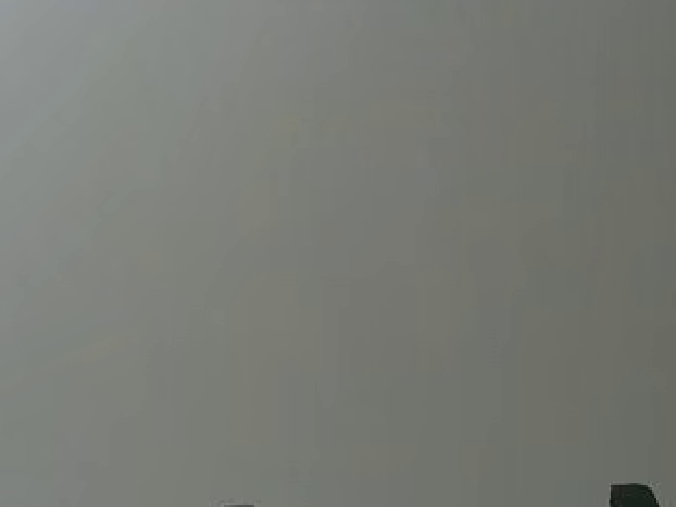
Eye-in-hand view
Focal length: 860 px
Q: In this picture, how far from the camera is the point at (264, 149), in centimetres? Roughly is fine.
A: 39 cm from the camera.
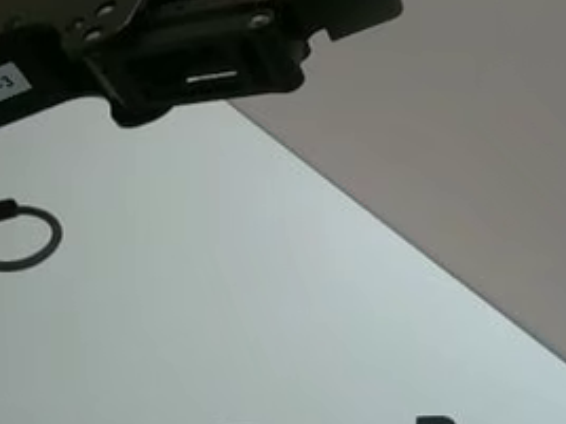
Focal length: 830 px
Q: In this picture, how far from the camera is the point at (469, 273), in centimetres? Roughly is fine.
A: 59 cm from the camera.
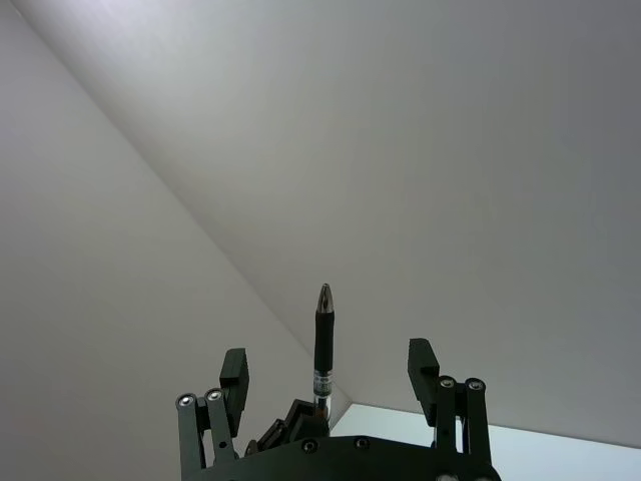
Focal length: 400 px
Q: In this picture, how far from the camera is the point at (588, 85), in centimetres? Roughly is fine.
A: 24 cm from the camera.
